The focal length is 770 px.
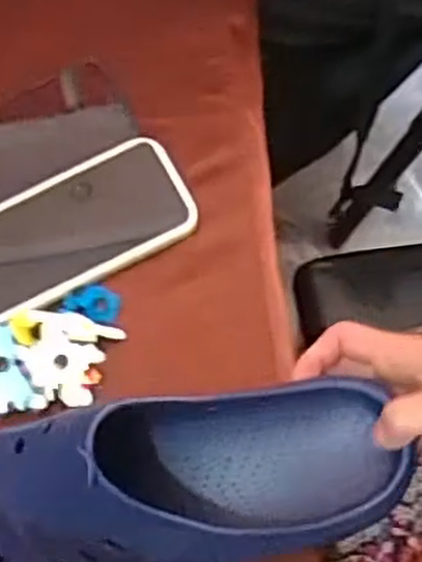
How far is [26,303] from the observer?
52.7 cm

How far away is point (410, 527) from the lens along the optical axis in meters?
0.530

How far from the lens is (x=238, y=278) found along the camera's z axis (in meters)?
0.543

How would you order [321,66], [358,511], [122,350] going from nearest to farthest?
1. [358,511]
2. [122,350]
3. [321,66]

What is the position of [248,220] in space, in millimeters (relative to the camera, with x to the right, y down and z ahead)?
(25, -40, 556)

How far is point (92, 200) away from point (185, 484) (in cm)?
23.0

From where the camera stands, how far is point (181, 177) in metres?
0.568

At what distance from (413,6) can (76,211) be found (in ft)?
1.420

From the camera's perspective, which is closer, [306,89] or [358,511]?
[358,511]

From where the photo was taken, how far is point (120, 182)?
1.855 feet

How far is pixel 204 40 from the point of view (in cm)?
63.8

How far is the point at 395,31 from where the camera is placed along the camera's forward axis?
0.864 meters

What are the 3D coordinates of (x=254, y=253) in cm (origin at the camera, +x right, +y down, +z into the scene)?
(2.9, -1.8, 54.8)

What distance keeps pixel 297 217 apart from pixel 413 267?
546mm

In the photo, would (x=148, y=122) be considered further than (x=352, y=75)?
No

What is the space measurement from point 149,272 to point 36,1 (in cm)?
26.7

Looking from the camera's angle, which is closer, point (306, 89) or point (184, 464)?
point (184, 464)

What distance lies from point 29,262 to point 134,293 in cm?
8.0

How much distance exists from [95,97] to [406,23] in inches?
15.52

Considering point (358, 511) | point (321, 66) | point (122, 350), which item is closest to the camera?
point (358, 511)

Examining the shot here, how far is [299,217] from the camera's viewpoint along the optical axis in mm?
1303

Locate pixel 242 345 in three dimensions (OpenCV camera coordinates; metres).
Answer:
(0.021, 0.044, 0.526)

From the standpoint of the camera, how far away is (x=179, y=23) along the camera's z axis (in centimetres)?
64.3
